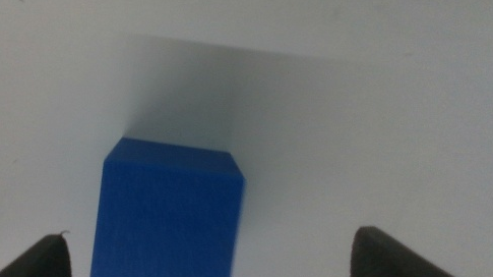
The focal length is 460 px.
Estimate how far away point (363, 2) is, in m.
0.20
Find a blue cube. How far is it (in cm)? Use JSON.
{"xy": [169, 224], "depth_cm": 16.7}
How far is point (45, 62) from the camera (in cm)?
19.8
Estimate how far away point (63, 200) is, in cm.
20.9
